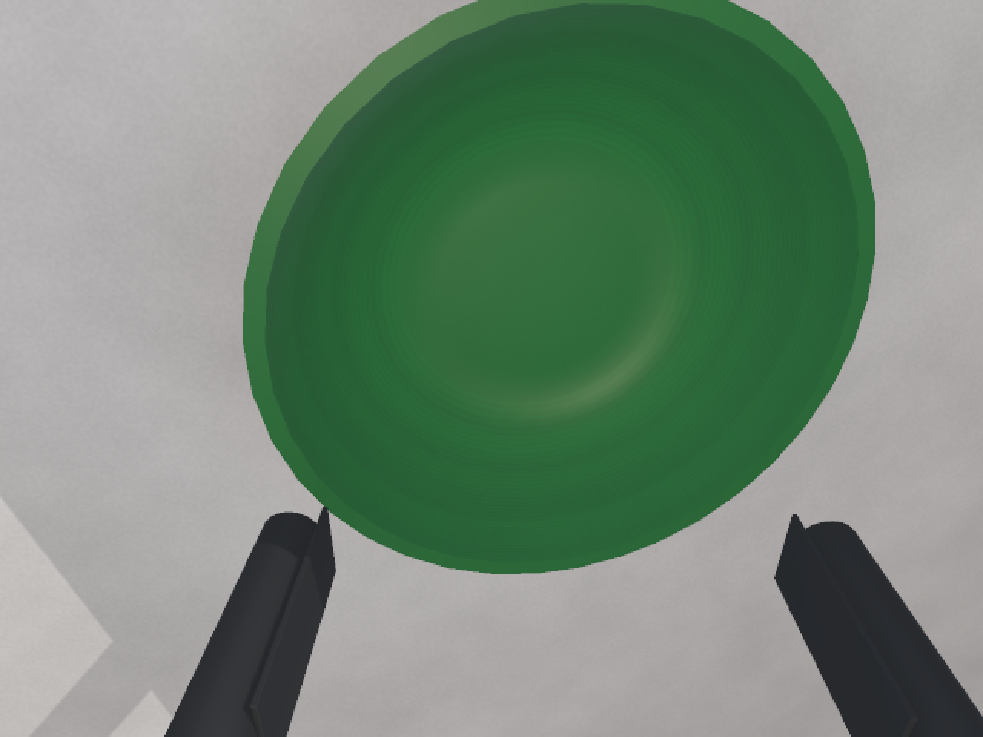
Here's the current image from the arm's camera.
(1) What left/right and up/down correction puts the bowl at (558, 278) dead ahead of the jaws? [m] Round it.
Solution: Right 0.00 m, up 0.03 m
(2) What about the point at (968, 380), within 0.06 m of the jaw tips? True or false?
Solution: False
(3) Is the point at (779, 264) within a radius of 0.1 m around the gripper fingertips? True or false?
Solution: True
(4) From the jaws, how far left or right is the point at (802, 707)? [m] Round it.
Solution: Right 0.10 m
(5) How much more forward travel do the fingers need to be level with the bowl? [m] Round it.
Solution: 0.04 m
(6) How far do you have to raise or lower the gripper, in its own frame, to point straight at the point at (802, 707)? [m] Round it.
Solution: Down 0.14 m
